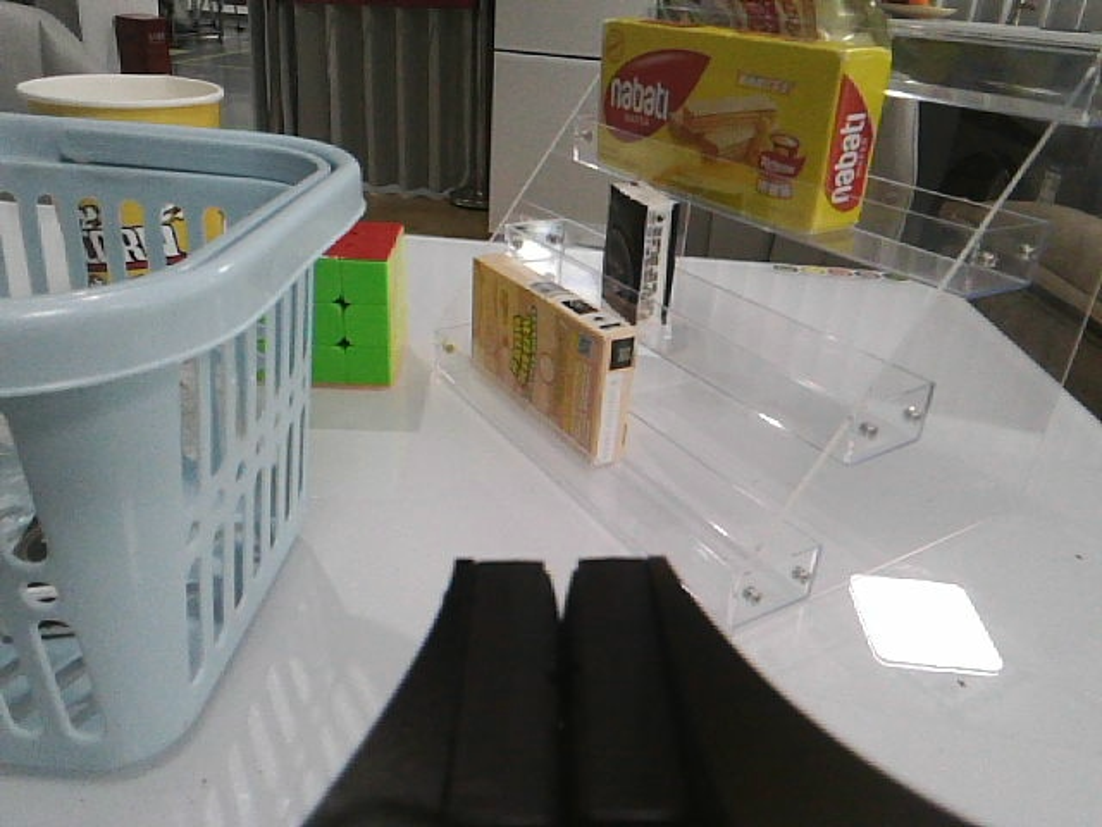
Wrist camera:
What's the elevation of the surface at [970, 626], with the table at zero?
Relative to the table, the height of the surface at [970, 626] is 0.0 cm.

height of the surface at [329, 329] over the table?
Measured up from the table, the surface at [329, 329] is at 4.2 cm.

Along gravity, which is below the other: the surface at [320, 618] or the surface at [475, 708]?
Of the surface at [320, 618] and the surface at [475, 708], the surface at [320, 618] is lower.

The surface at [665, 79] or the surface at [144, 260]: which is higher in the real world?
Of the surface at [665, 79] and the surface at [144, 260], the surface at [665, 79] is higher.

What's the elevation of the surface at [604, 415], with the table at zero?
Relative to the table, the height of the surface at [604, 415] is 3.8 cm.

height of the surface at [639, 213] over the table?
Relative to the table, the height of the surface at [639, 213] is 14.1 cm.

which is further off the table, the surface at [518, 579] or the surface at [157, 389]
Of the surface at [518, 579] and the surface at [157, 389], the surface at [518, 579] is higher.

